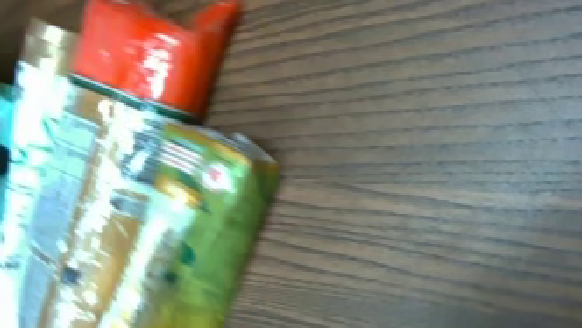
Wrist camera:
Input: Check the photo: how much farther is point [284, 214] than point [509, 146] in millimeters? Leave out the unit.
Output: 44
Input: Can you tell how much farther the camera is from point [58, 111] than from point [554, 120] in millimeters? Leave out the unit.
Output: 68
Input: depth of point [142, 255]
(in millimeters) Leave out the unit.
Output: 290
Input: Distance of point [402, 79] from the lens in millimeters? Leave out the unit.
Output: 283
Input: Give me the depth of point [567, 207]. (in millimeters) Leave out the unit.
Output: 249
